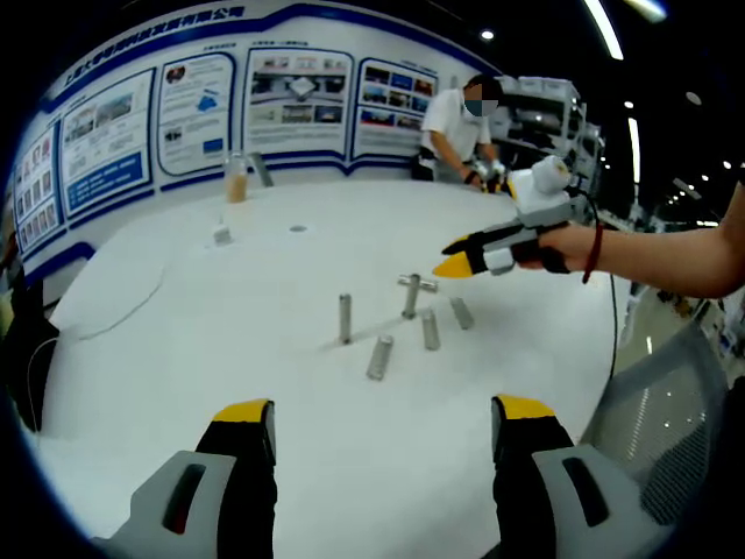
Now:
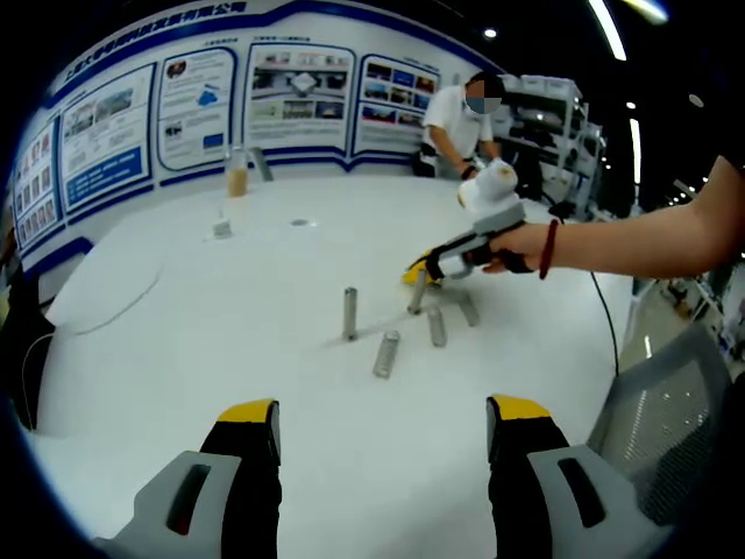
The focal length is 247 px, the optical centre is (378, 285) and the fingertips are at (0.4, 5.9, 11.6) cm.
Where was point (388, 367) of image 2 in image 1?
[381, 369]
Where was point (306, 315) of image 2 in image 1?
[303, 320]
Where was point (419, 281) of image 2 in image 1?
[412, 287]
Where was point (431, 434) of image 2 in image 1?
[423, 434]
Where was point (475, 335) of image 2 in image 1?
[468, 338]
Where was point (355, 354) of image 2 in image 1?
[350, 358]
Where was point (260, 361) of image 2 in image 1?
[257, 365]
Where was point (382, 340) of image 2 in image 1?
[376, 344]
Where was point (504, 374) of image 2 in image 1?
[499, 375]
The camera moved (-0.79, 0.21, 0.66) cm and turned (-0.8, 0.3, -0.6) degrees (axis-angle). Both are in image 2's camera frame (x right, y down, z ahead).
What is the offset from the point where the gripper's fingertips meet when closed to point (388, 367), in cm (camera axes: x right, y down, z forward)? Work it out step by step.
Same point in image 1: (381, 369)
Lens distortion: small
With the camera's turn undone = (381, 369) rotated by (0.8, -0.3, 0.6) degrees = (379, 365)
Shift in x = 379 - 388 = -9 px, too small to triangulate
Depth ≈ 22.1 cm
Right of the camera ≈ 0.9 cm
Down from the camera ≈ 7.6 cm
Offset = (right, down, depth) - fingertips = (0.9, 7.6, 22.1) - (0.4, 5.9, 11.6) = (0.5, 1.7, 10.5) cm
Between the fingers? no
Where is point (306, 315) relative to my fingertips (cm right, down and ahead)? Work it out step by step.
Same point in image 1: (303, 320)
Lens distortion: small
With the camera's turn undone = (303, 320) rotated by (0.8, -0.3, 0.6) degrees = (301, 316)
Shift in x = 301 - 306 = -5 px, too small to triangulate
Depth ≈ 27.2 cm
Right of the camera ≈ -8.2 cm
Down from the camera ≈ 3.4 cm
Offset = (right, down, depth) - fingertips = (-8.2, 3.4, 27.2) - (0.4, 5.9, 11.6) = (-8.6, -2.5, 15.6) cm
Between the fingers? no
